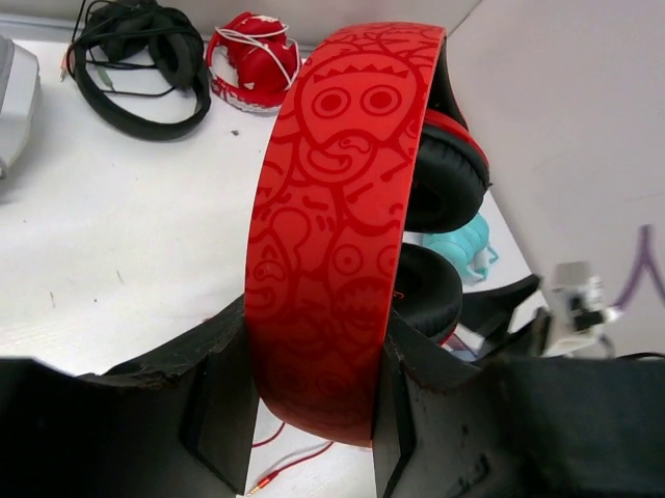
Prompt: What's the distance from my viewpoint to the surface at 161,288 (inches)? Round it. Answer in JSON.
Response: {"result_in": 18}

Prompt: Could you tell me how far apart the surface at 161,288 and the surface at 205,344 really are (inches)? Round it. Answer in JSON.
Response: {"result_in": 16}

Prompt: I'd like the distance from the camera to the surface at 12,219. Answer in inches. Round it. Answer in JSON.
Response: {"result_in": 16}

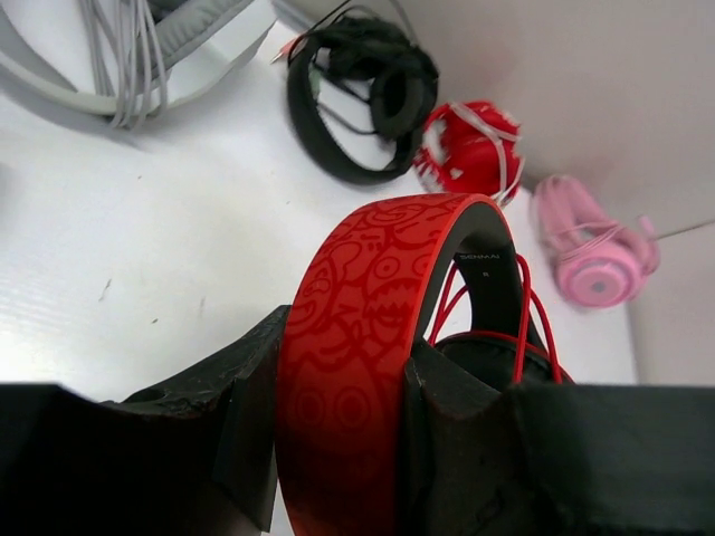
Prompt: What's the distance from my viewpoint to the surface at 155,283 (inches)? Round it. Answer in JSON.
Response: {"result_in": 12}

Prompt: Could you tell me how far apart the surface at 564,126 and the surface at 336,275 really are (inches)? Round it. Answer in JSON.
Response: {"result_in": 24}

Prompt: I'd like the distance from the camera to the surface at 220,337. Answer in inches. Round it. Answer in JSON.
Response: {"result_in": 13}

